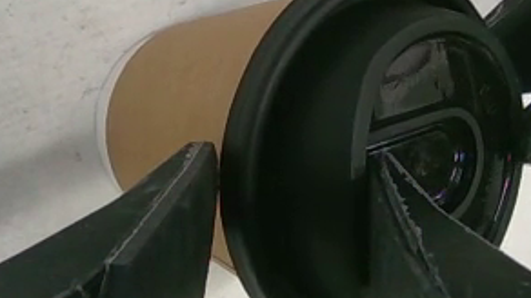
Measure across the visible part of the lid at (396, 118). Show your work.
Actual span: about 7.7 cm
Edge pixels: (235, 258), (494, 35)
Apparent span = sqrt((494 - 235)^2 + (258 - 35)^2) = 342 px
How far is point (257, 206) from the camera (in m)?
0.141
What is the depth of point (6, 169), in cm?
20.1
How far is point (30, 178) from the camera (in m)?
0.206
